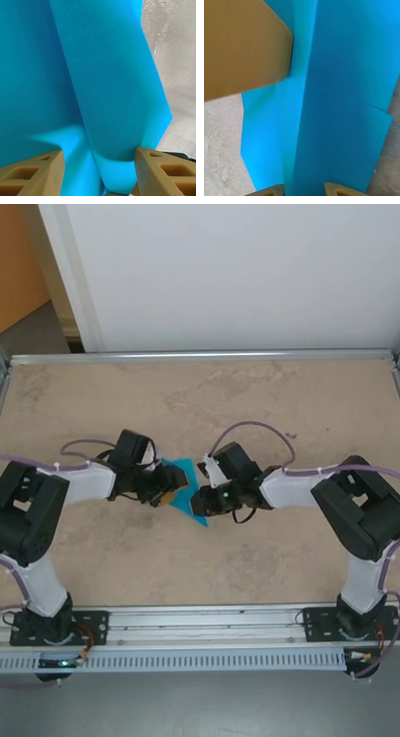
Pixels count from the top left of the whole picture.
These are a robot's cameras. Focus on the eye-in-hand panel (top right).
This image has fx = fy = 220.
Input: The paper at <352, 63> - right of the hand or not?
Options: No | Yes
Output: Yes
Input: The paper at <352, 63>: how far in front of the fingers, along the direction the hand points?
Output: 0.008 meters
